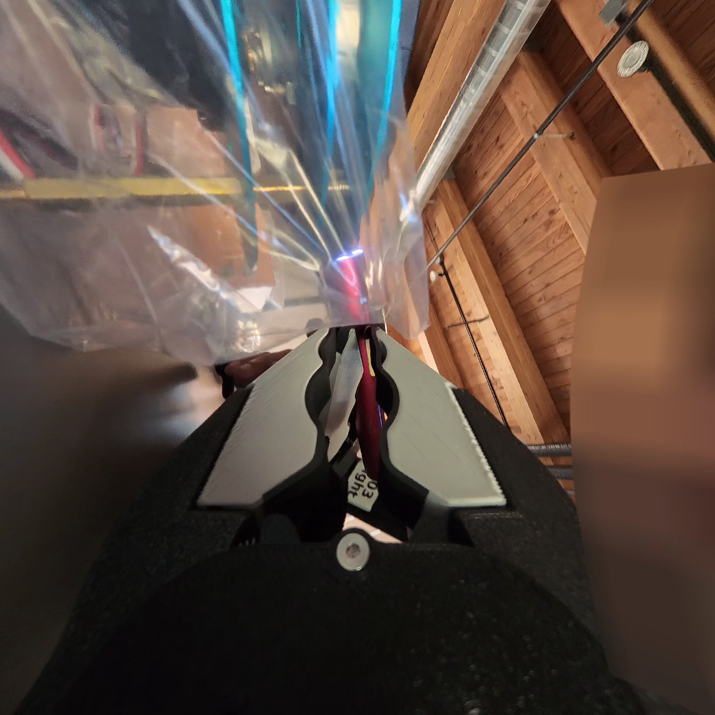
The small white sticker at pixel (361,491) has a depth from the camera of 0.234 m.
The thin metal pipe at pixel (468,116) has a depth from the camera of 2.491 m.
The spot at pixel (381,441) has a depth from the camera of 0.078 m.
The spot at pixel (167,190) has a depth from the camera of 0.069 m.
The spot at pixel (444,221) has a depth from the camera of 3.440 m.
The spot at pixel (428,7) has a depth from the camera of 3.410 m.
